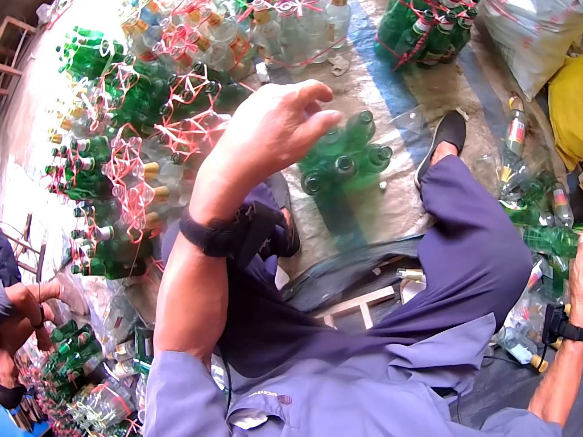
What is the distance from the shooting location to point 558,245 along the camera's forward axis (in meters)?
0.40

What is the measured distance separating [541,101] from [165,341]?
45.19 inches

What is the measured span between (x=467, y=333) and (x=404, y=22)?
68.4cm

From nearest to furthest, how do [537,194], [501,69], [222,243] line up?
[222,243] < [537,194] < [501,69]

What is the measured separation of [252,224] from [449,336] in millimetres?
312

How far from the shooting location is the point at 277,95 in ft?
0.74

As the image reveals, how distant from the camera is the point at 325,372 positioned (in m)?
0.37

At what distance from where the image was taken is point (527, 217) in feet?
1.94

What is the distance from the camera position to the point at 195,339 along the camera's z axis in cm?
26.9

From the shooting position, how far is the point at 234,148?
8.96 inches

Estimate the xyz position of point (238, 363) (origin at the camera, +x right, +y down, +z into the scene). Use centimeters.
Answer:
(-8.7, 21.1, 36.1)

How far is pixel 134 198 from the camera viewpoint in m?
0.57

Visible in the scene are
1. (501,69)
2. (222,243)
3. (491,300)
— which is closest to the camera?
(222,243)

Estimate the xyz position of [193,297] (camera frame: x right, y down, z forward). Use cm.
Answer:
(-10.1, 7.7, 25.6)

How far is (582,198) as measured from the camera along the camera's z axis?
569 millimetres

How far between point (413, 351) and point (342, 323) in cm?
44.5

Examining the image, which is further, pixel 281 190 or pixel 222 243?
pixel 281 190

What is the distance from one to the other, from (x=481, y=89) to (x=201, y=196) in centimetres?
85.1

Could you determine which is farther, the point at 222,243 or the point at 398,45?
the point at 398,45

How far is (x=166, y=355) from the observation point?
258mm

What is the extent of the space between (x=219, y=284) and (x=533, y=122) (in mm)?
980

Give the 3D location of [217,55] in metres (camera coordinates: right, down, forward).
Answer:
(-0.211, -0.415, 0.607)

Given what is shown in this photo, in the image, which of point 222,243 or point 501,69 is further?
point 501,69
